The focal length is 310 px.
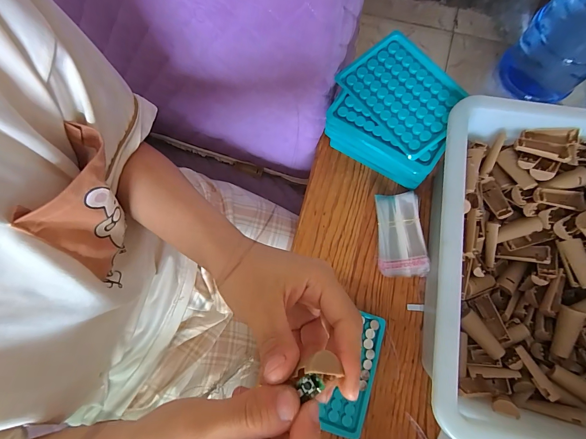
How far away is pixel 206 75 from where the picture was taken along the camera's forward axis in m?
0.374

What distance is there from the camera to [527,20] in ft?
3.388

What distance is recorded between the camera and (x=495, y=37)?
101.9 cm

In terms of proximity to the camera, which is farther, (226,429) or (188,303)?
(188,303)

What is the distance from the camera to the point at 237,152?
1.721 feet

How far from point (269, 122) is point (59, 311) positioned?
306mm

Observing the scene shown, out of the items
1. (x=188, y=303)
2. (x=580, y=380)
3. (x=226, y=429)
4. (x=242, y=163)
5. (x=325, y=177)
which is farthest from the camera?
(x=242, y=163)

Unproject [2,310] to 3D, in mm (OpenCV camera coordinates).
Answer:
(-191, 60, 205)

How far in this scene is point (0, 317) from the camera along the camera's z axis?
20.4 cm

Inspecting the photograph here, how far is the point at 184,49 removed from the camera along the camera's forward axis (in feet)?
1.147

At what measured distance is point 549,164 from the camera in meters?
0.317

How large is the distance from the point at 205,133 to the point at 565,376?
0.529 meters

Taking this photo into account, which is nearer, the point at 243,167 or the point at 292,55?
the point at 292,55

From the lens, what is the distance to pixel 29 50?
0.609 feet

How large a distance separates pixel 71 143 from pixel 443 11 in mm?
1276

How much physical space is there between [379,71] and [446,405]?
33.6 cm

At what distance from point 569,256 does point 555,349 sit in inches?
3.71

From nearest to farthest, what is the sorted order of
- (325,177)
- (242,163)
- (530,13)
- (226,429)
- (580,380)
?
(226,429), (580,380), (325,177), (242,163), (530,13)

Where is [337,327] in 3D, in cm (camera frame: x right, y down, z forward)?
(2.3, 5.6, 16.3)

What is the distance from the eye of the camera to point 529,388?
1.003 ft

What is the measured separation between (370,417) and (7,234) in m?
0.385

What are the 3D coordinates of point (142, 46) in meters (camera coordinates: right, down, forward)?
(-0.176, -0.202, 0.364)

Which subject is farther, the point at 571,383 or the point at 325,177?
the point at 325,177
